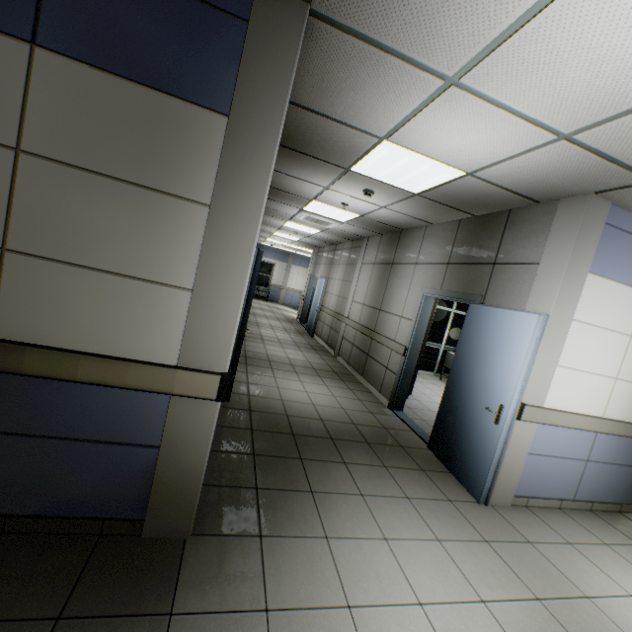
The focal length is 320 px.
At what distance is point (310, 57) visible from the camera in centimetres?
215

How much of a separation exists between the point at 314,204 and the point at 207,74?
180 inches

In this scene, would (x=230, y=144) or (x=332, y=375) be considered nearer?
(x=230, y=144)

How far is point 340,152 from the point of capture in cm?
352

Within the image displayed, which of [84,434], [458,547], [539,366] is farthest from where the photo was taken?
[539,366]

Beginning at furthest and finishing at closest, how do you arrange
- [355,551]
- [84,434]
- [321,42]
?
[355,551] > [321,42] > [84,434]

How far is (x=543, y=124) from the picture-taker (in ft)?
7.39

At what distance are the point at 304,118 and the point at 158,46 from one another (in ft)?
5.14

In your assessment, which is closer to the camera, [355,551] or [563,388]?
[355,551]

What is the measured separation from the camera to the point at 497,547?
2.72 meters

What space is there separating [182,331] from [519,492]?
3889 millimetres

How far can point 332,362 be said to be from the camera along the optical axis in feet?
25.9

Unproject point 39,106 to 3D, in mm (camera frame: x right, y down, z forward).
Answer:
(-1374, -1041, 1567)

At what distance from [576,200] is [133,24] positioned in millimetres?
3839

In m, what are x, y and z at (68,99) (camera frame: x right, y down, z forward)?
(-1.25, -1.09, 1.59)

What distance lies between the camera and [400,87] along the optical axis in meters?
2.22

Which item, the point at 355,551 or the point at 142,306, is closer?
the point at 142,306

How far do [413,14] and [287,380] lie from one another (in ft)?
16.4

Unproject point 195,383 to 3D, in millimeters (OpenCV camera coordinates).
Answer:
(-730, 408, 1907)

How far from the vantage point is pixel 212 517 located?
2.29 metres

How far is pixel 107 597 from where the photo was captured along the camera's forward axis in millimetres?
1625

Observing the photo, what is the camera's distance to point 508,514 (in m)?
3.25

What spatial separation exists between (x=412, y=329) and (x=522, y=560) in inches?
129
